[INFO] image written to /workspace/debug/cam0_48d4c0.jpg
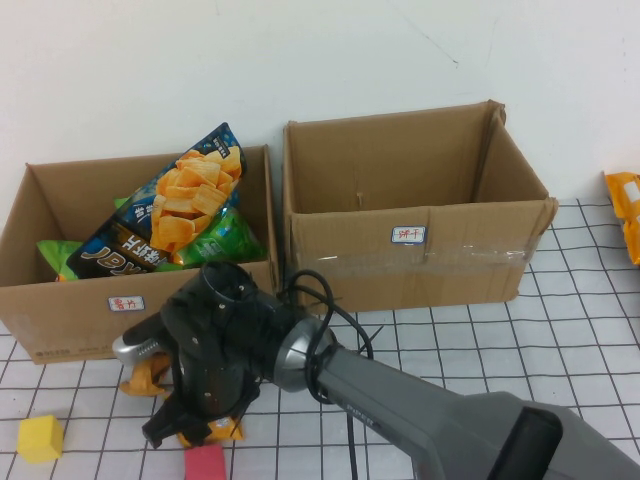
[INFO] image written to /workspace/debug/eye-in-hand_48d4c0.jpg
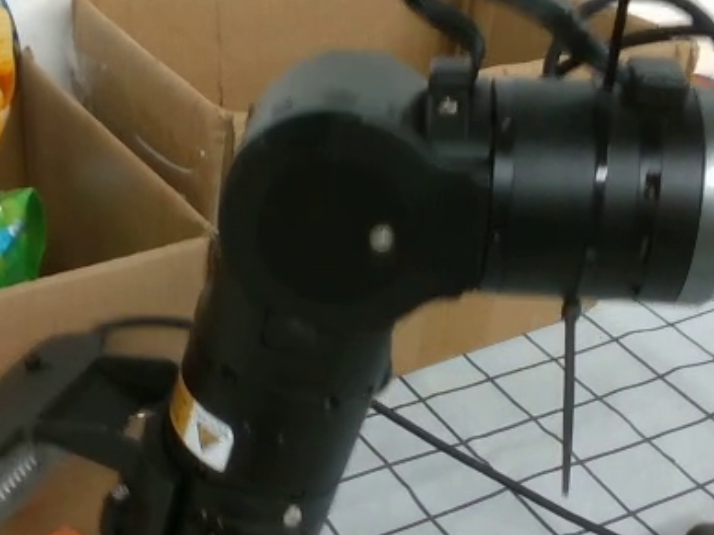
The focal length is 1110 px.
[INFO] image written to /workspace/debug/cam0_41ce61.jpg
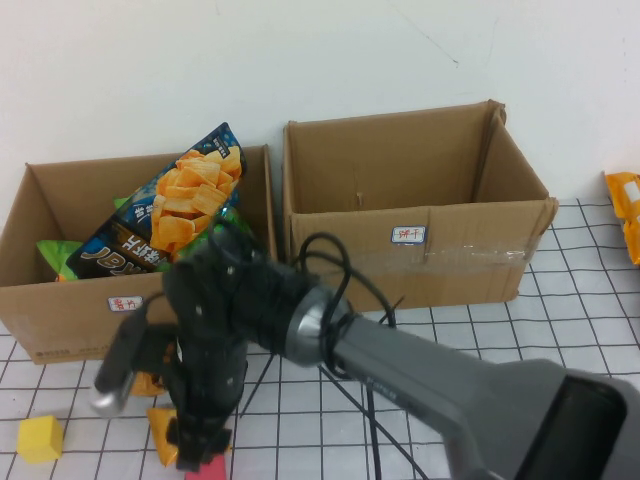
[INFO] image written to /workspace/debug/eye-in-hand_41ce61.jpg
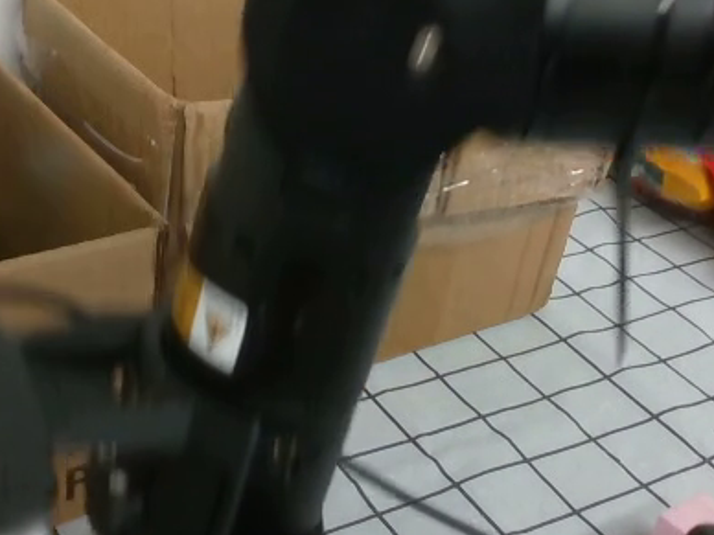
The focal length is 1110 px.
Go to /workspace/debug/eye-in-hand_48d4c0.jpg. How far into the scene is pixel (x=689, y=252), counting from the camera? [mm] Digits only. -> 265
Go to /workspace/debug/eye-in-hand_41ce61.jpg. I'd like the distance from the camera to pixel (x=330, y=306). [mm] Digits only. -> 267
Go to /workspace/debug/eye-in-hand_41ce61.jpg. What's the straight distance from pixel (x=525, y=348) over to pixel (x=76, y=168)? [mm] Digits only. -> 309
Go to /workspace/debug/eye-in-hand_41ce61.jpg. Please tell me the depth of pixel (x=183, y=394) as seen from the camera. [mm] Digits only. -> 281
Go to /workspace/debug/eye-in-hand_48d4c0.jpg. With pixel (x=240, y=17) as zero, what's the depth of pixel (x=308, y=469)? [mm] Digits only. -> -330
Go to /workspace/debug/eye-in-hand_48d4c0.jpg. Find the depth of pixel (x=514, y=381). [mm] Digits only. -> 646
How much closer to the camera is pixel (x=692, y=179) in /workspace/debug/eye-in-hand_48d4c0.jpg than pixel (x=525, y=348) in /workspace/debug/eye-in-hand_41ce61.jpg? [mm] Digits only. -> 423
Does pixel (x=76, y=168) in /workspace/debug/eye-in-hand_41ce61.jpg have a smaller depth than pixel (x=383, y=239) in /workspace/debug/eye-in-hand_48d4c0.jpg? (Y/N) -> N
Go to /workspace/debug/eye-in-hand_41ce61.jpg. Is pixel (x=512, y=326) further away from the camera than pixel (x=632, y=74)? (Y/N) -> Y
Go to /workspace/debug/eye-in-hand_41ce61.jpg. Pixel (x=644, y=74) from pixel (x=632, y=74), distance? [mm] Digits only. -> 3
